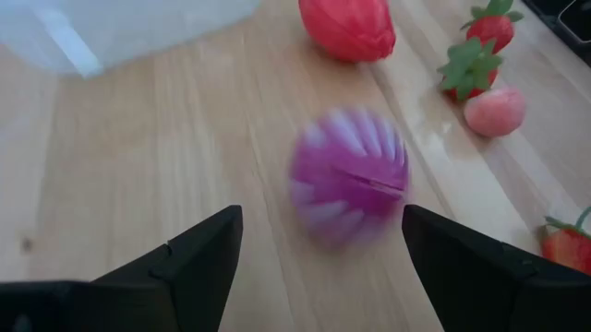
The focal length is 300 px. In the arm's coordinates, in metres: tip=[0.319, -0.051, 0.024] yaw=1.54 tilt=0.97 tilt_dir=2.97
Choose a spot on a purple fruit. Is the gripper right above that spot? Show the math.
Purple fruit: at (349, 175)
Where the gripper would land: (305, 251)
Error right in the picture ≈ 0.008 m
Error up in the picture ≈ 0.017 m
Picture right, in the arm's axes = (cos(yaw), sin(yaw)) = (cos(1.54), sin(1.54)) = (0.031, 1.000)
Picture up, in the arm's axes = (-sin(yaw), cos(yaw)) = (-1.000, 0.031)
Move = error right * picture right + error up * picture up = 0.008 * (0.031, 1.000) + 0.017 * (-1.000, 0.031) = (-0.017, 0.009) m
Goal = tip + move = (0.319, -0.051) + (-0.017, 0.009) = (0.302, -0.042) m
Distance to move = sqrt((-0.017)^2 + 0.009^2) = 0.019 m
Lined up (within 0.02 m)? 0.019 < 0.02, so yes
